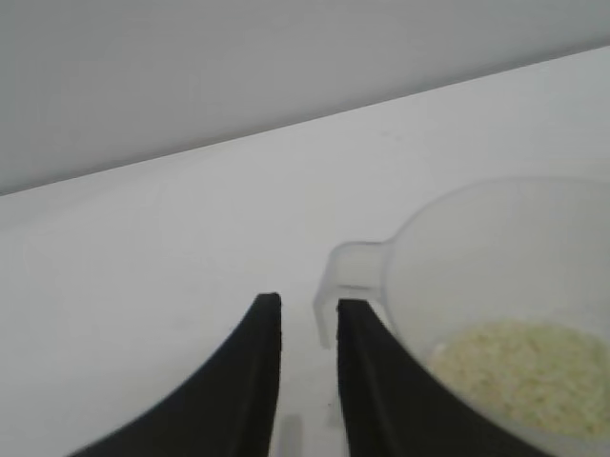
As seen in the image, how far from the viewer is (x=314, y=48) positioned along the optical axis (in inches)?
13.11

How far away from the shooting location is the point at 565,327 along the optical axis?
189 mm

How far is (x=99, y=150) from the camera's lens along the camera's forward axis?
363 millimetres

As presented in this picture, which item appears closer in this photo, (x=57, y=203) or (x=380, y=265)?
(x=380, y=265)

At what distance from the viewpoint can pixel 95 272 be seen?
0.879 ft

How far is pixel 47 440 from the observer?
7.66 inches

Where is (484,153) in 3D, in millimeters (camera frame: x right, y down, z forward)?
(96, -33, 280)

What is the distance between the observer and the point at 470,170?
26.9 centimetres

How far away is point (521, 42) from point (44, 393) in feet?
1.181

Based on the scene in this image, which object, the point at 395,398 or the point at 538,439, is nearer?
the point at 395,398

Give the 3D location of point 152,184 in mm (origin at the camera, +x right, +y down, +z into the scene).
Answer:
(-108, -19, 329)

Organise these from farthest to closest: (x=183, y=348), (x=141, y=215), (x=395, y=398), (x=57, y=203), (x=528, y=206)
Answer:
(x=57, y=203) > (x=141, y=215) > (x=528, y=206) > (x=183, y=348) > (x=395, y=398)

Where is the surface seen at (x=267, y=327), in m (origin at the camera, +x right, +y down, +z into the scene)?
(-0.009, 0.023, 0.099)

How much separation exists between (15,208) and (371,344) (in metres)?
0.330

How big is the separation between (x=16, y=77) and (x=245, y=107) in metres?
0.146

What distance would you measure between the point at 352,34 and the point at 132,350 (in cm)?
23.8

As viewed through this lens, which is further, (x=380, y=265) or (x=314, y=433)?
(x=380, y=265)

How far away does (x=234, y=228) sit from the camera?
27.3 cm

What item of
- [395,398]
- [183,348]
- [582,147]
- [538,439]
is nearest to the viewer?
[395,398]

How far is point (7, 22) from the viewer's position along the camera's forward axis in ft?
0.966

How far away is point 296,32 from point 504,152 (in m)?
0.153

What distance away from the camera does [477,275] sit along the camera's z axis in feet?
0.700

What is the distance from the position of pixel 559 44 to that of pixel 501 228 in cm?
20.3
